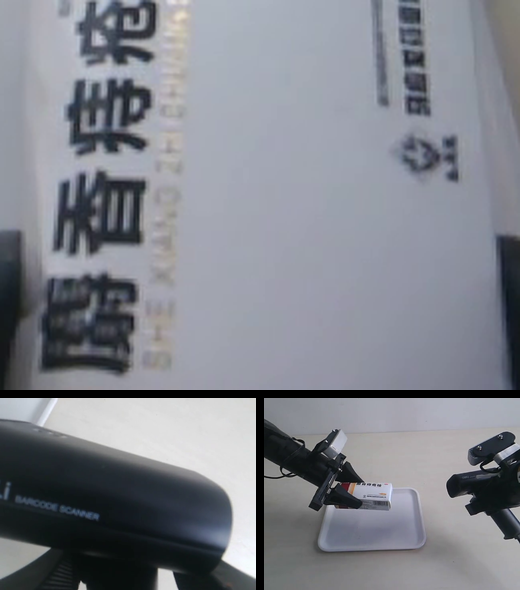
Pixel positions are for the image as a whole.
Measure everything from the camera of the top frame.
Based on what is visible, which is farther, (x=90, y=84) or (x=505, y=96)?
(x=505, y=96)

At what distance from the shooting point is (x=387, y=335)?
100 millimetres

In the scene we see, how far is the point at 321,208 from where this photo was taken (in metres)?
0.102

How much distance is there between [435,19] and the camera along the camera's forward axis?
0.109 m

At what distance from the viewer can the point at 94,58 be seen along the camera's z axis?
10.5 centimetres

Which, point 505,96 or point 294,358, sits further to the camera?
point 505,96

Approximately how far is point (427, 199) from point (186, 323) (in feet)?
0.093

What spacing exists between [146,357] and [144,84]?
28 millimetres

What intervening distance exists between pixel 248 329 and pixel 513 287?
2.8 cm

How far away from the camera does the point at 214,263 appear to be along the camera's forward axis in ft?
0.325

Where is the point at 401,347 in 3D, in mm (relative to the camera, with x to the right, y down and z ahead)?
(14, 15, 99)

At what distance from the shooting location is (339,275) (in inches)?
3.95

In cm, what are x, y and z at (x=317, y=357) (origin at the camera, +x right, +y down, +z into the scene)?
(0.5, 1.5, 9.4)

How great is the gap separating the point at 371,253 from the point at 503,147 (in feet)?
0.517

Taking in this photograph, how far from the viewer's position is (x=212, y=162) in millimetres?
102

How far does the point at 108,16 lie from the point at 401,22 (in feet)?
0.107

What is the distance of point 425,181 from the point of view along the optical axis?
105 millimetres

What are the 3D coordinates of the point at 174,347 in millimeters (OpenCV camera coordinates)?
(-8, 14, 94)

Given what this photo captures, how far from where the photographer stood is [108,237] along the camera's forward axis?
0.328 ft

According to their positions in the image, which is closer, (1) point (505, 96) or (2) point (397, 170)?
(2) point (397, 170)

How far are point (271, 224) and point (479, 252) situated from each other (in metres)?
0.022
